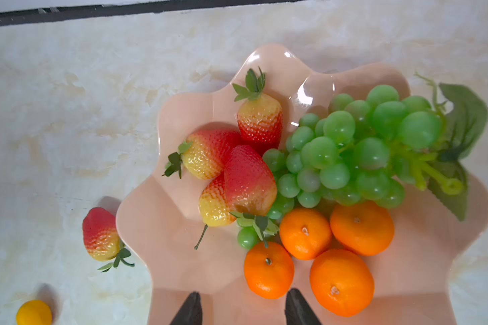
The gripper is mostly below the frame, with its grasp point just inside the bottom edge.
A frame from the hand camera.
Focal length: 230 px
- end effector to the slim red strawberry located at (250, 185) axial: 3 in
